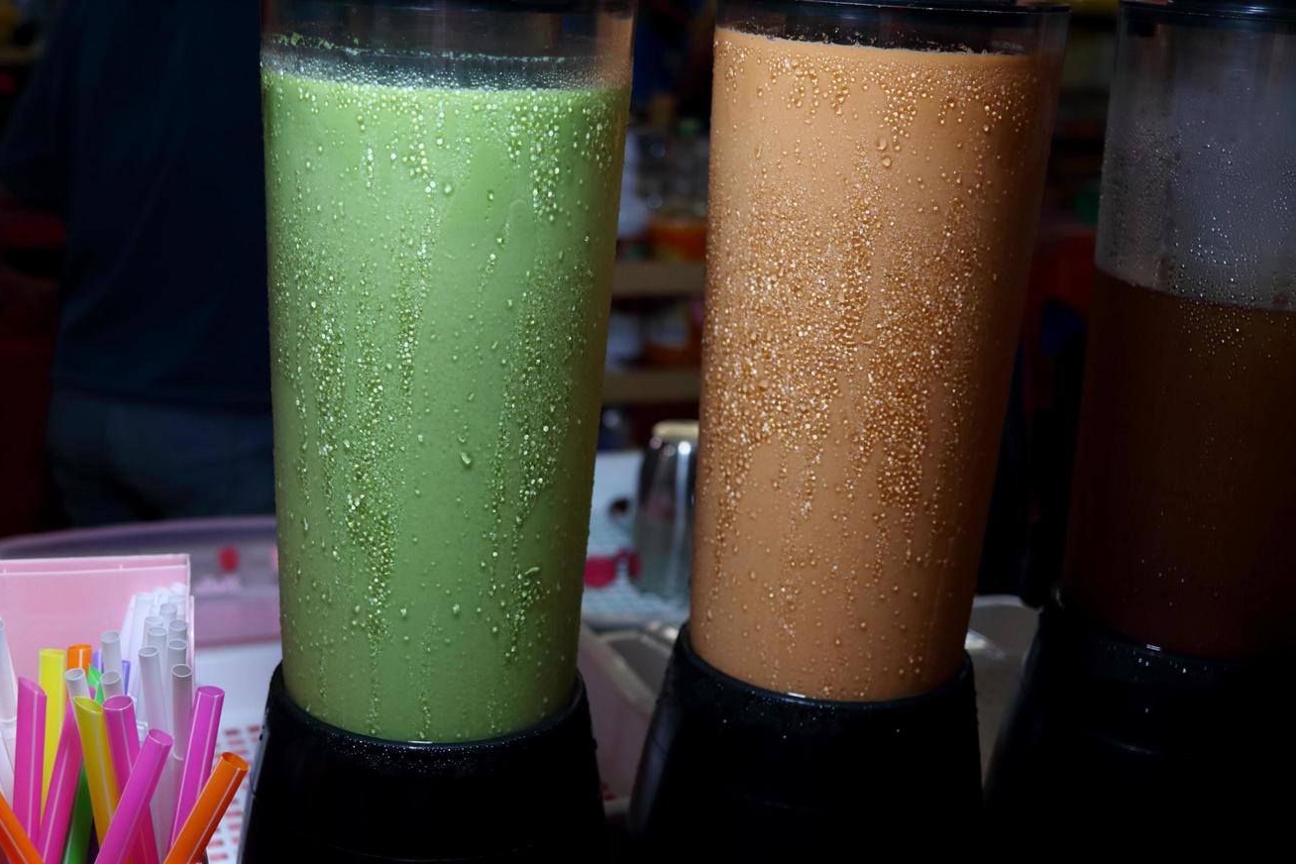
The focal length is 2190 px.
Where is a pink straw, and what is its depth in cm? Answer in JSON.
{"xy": [29, 756], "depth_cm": 72.6}
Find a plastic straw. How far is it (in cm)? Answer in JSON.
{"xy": [162, 724], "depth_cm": 74.1}
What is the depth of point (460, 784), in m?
0.715
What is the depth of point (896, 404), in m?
0.724
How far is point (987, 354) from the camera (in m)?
0.733
